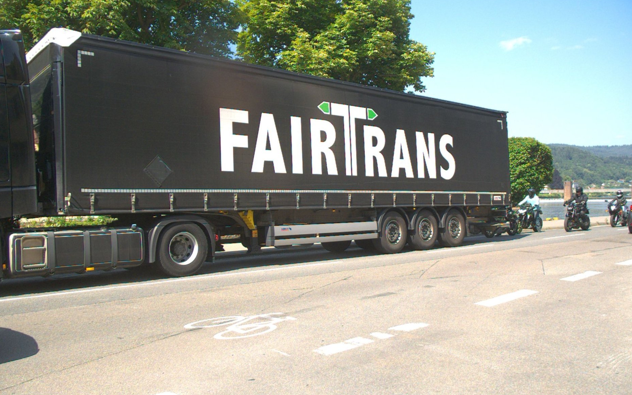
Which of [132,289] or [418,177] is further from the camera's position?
[418,177]

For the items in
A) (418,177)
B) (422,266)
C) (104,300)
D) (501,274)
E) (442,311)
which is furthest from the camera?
(418,177)

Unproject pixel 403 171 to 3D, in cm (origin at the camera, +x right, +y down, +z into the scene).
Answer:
(227, -64, 1412)

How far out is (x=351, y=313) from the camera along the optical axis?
6920mm

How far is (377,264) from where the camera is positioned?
37.0ft

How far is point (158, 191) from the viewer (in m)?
9.84

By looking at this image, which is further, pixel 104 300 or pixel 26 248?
pixel 26 248

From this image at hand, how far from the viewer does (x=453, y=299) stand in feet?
25.3

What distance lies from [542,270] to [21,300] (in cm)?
884

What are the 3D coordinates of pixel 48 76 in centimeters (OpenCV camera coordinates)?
(-439, -188, 899)

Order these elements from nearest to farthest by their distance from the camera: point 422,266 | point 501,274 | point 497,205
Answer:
point 501,274, point 422,266, point 497,205

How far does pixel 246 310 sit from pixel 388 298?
2.07 metres

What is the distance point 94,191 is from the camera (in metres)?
9.12

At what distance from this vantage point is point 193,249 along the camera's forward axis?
10.4 meters

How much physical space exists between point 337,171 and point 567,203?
13.4 m

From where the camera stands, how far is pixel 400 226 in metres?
14.2

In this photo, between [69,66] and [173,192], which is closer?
[69,66]

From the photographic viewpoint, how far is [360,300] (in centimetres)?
766

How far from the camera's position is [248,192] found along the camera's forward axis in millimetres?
11085

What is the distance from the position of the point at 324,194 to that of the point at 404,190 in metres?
2.89

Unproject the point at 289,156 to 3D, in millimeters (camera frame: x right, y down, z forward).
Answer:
(-568, -844, 11662)

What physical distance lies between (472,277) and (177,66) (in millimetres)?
6490

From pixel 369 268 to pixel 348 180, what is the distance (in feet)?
9.21
